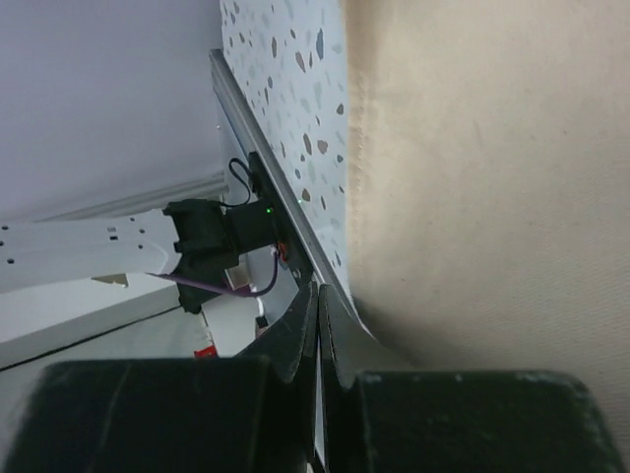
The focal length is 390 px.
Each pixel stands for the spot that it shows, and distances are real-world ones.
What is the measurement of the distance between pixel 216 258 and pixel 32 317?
6.310 ft

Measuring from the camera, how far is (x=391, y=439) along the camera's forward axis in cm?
3.0

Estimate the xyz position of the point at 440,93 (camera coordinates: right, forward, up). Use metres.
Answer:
(0.052, 0.170, 0.066)

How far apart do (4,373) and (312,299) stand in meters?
2.452

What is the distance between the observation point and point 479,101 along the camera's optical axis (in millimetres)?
154

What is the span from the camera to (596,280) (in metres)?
0.133

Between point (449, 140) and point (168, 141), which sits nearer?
point (449, 140)

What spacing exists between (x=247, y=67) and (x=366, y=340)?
454 mm

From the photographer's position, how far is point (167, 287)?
227.6 centimetres

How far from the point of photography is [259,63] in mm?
420

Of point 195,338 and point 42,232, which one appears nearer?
point 42,232

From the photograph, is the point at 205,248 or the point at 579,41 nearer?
the point at 579,41

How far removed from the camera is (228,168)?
731 millimetres

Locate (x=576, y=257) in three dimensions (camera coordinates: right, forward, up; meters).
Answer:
(0.091, 0.137, -0.005)

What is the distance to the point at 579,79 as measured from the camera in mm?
121

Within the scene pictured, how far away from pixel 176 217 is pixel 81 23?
0.962 feet

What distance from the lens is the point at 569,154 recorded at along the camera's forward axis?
13.0cm
